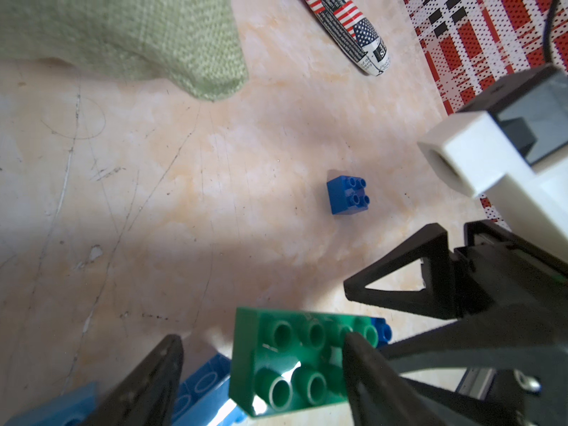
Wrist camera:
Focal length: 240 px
- If the picture were mirrored top-to-bottom, would the green brick @ [286, 362] then sit nearer the bottom edge than the blue square brick @ [350, 200]?
- no
- If a horizontal line swept down the image from its top edge, which would it touch first, the green brick @ [286, 362] or the blue square brick @ [350, 200]?
- the blue square brick
